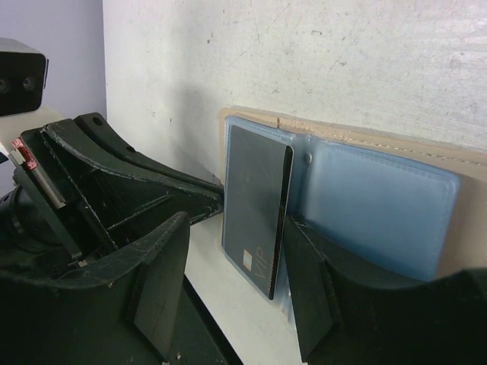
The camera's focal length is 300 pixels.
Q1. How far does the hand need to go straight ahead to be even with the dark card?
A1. 0.013 m.

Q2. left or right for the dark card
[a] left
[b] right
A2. b

